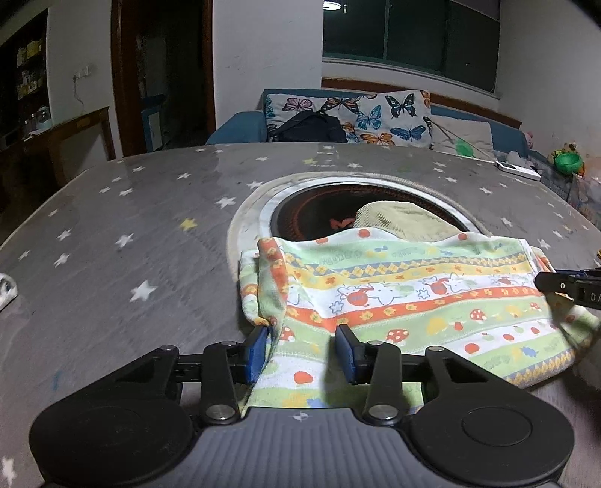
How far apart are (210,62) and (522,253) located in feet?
6.79

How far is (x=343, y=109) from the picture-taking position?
61.63 inches

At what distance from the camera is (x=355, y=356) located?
3.98 inches

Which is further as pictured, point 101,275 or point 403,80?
point 403,80

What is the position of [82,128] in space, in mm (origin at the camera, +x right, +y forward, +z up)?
(-1627, 1374, 984)

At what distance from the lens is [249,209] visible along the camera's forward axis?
0.991ft

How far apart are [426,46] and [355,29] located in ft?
2.34

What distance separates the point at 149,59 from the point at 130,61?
4.990 feet

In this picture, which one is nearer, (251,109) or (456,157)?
(456,157)

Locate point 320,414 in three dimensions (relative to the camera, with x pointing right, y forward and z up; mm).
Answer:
(4, 60, -36)

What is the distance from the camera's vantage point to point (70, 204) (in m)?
0.34

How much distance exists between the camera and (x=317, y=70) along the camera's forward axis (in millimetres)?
1594

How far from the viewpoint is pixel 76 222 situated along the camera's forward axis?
28.9 centimetres

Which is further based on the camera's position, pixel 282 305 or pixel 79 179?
pixel 79 179

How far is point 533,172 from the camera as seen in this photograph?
0.53 meters

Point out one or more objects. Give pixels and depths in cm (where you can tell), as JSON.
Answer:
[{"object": "sofa", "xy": [376, 116], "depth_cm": 156.7}, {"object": "black bag", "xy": [312, 128], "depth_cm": 135.2}, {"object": "pale yellow-green cloth", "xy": [398, 220]}, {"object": "round black cooktop", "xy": [319, 210], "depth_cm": 30.4}, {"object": "grey star-patterned table", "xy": [132, 233], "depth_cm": 26.3}, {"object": "folded cloth", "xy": [413, 297], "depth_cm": 17.4}]

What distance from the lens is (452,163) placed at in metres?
0.50
